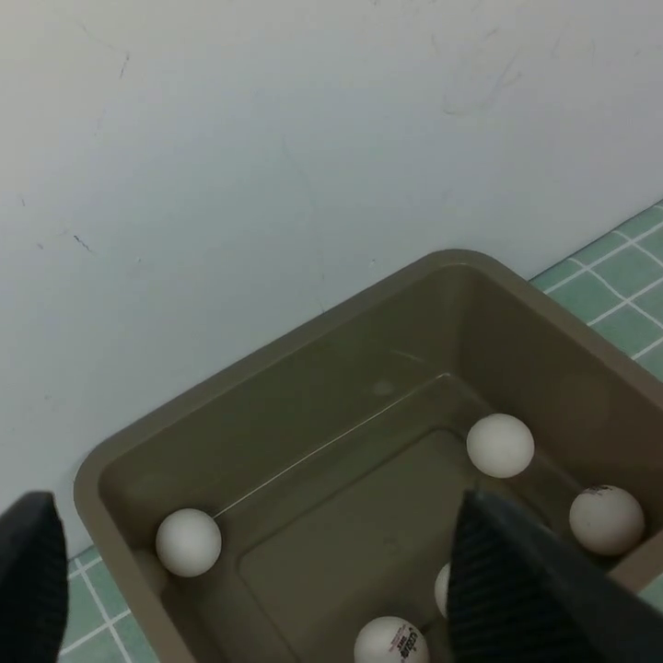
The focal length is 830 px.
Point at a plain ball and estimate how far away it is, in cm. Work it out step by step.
Pixel: (188, 540)
Edge pixels: (188, 508), (188, 576)
Apparent size = 576 - 508 = 68 px
Physical size ≈ 4.1 cm
Depth = focal length × physical size / apparent size = 830 × 4.1 / 68 = 50.0 cm
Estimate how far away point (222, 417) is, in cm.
51.6
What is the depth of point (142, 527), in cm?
52.5
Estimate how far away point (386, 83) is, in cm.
43.9
